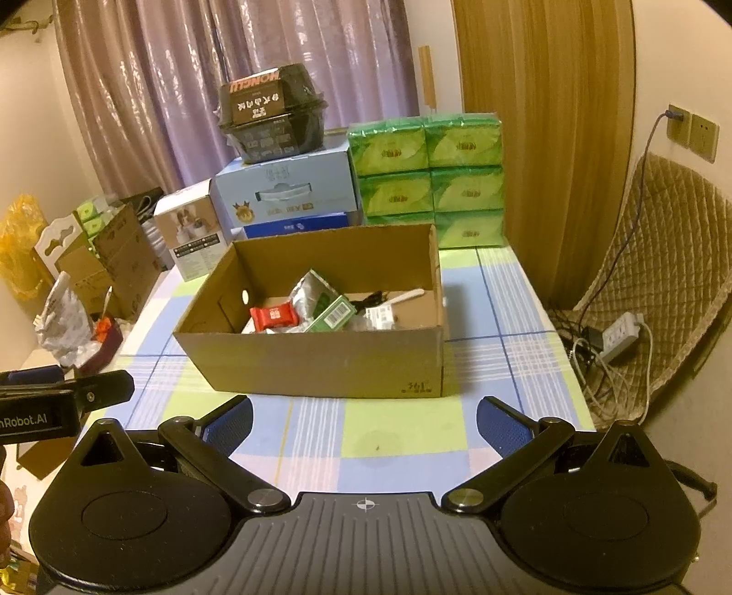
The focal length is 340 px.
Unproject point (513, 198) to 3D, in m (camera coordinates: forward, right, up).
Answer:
(0.792, 0.381, 0.305)

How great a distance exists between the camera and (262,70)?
1188 millimetres

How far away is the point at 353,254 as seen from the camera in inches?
21.02

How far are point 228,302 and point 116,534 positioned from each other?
0.52 metres

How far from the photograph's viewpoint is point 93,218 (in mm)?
1164

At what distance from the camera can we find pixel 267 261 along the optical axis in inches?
22.10

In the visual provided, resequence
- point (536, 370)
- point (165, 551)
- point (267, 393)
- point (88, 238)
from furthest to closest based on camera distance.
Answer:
point (88, 238), point (267, 393), point (536, 370), point (165, 551)

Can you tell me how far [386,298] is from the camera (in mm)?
570

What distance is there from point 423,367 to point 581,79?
2.616ft

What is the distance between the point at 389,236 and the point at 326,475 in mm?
342

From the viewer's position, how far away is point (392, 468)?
1.173ft

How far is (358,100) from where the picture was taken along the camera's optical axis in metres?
1.32

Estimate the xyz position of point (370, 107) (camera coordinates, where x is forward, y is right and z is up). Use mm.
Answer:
(1334, 21, 938)

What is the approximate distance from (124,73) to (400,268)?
70.40 inches

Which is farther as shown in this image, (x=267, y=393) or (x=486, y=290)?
(x=486, y=290)

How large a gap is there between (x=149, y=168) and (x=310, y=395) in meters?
1.76

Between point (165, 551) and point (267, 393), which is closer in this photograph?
point (165, 551)

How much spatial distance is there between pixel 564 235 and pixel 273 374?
0.88 m

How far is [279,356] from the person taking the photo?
0.39 m

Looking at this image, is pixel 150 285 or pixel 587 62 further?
pixel 150 285

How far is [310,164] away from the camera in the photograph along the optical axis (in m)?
0.57

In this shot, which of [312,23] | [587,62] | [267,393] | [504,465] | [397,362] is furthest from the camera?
[312,23]

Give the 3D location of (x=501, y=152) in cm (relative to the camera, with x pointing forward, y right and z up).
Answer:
(50.4, 23.2, 27.9)
